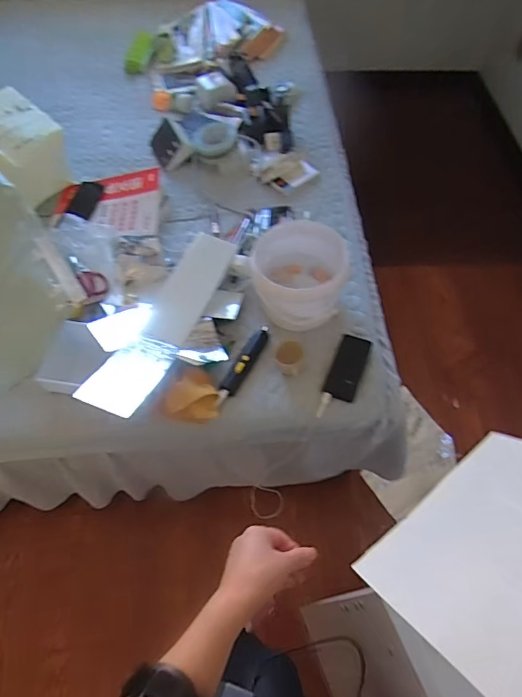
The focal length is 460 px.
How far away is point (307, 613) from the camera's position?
3.635 feet

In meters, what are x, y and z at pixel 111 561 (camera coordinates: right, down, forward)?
(-0.376, 0.536, 1.153)

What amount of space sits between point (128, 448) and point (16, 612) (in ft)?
1.727

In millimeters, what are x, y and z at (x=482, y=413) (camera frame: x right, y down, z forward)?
(661, 193, 1368)

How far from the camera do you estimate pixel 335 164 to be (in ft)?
4.230

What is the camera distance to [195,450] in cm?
99.2

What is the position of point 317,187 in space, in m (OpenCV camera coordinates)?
(0.155, -0.437, 1.246)

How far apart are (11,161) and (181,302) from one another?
20.36 inches

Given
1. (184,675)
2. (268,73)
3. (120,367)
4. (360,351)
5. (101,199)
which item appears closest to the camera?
(184,675)

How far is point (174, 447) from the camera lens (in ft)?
3.242

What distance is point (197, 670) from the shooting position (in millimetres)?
348

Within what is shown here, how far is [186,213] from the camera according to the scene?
121.5cm

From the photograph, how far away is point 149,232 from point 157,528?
75.1cm

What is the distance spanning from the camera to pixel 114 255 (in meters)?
1.085

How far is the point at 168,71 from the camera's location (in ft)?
5.000

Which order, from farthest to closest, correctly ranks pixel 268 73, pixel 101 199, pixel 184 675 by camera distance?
pixel 268 73 > pixel 101 199 > pixel 184 675

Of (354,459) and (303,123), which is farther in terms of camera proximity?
(303,123)

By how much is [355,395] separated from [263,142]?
81.5 cm

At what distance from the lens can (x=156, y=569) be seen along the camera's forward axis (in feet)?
3.805

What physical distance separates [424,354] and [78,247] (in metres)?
1.080

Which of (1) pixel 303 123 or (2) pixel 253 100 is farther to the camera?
(1) pixel 303 123

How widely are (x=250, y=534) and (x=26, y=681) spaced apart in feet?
3.109
